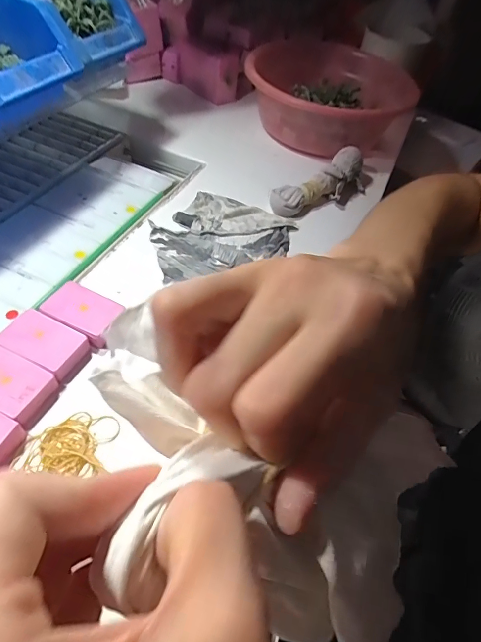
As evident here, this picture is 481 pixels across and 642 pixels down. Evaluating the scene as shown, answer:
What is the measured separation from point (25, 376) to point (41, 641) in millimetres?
285

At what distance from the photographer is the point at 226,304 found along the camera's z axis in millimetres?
119

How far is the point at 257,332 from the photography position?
11.2 cm

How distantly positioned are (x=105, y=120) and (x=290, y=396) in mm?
655

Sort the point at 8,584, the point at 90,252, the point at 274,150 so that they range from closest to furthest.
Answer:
the point at 8,584 < the point at 90,252 < the point at 274,150

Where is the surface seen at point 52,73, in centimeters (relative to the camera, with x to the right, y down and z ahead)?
(-18.8, -24.7, 39.0)

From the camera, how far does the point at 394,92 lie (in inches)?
23.24

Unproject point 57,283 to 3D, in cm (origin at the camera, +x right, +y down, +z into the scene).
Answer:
(-19.0, -3.9, 40.4)

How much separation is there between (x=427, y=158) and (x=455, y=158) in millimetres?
80

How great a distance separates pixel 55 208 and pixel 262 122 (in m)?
0.346

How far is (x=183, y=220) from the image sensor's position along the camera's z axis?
479 mm

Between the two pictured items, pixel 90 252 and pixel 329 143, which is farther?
pixel 329 143

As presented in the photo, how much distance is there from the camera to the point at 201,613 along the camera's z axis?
0.075 metres

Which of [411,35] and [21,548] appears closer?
[21,548]

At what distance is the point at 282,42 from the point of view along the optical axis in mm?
639

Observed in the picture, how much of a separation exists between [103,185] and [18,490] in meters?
0.481

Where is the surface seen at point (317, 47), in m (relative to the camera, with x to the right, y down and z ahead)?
(0.122, -0.433, 0.617)

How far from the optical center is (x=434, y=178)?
290 mm

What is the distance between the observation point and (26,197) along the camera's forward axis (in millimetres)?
482

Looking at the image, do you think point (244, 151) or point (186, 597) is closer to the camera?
point (186, 597)

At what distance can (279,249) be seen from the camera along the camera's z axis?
467 mm

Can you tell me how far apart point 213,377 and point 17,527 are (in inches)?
2.20

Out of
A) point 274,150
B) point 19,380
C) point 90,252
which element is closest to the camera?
point 19,380
